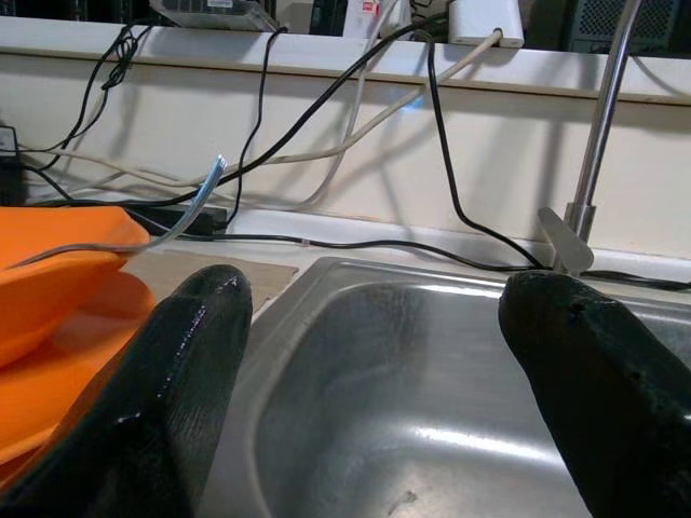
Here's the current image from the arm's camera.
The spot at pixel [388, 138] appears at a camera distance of 52 centimeters.
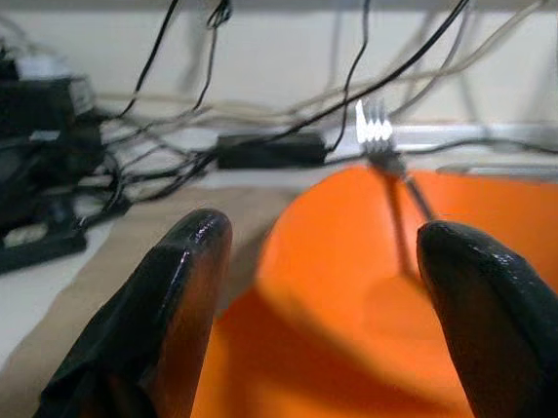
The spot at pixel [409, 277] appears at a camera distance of 25 centimeters.
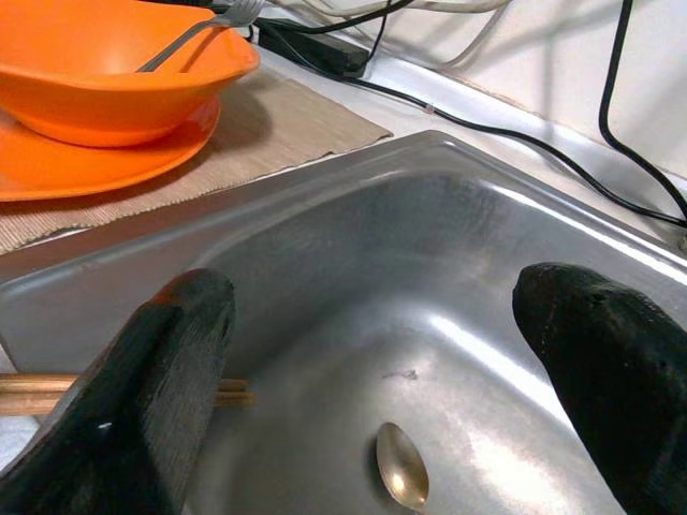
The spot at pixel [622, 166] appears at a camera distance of 42 centimeters.
